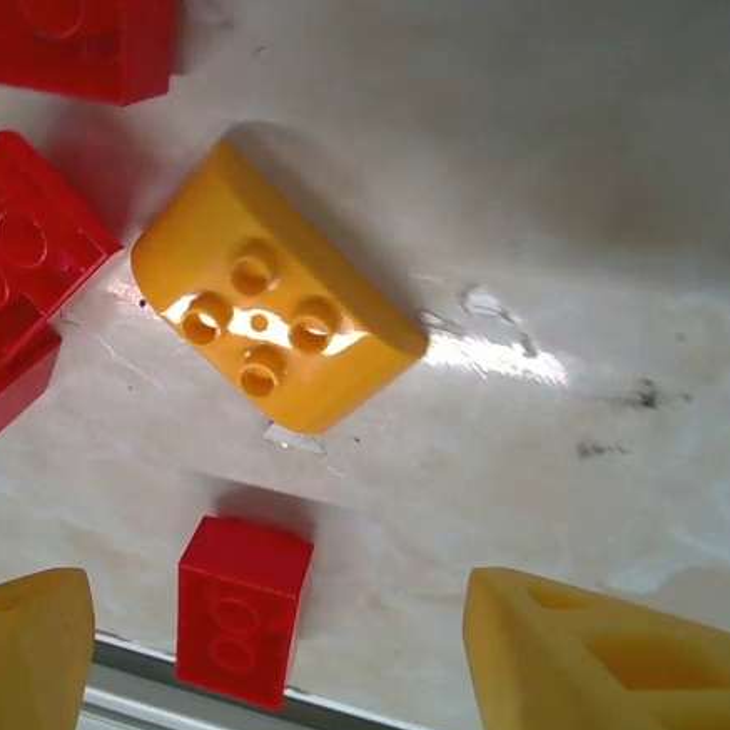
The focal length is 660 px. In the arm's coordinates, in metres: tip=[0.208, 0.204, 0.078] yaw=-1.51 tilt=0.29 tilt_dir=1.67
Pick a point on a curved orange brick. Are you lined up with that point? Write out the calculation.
Curved orange brick: pixel (274, 314)
Going straight down, the gripper lands at: (350, 407)
Gap right in the image ≈ -0.016 m
Gap up in the image ≈ 0.021 m
Image right, in the arm's axes = (cos(yaw), sin(yaw)) = (cos(-1.51), sin(-1.51)) = (0.061, -0.998)
Image up, in the arm's axes = (-sin(yaw), cos(yaw)) = (0.998, 0.061)
Move = gap right × image right + gap up × image up = -0.016 × (0.061, -0.998) + 0.021 × (0.998, 0.061) = (0.020, 0.017) m
New position = tip + move = (0.208, 0.204) + (0.020, 0.017) = (0.228, 0.221) m
Distance to move = √(0.020² + 0.017²) = 0.026 m
Lined up (within 0.02 m)? 0.026 ≥ 0.02, so no
